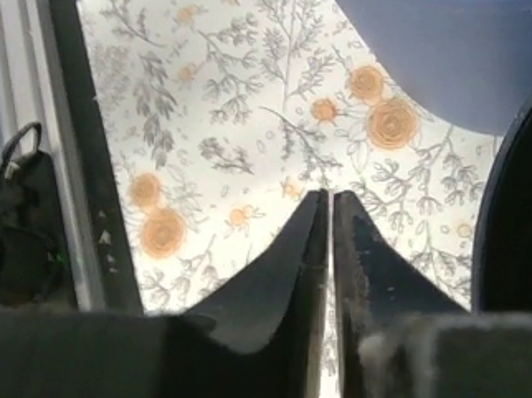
Measured from the fingertips, the container at pixel x=470, y=48 is 14.2 centimetres away.
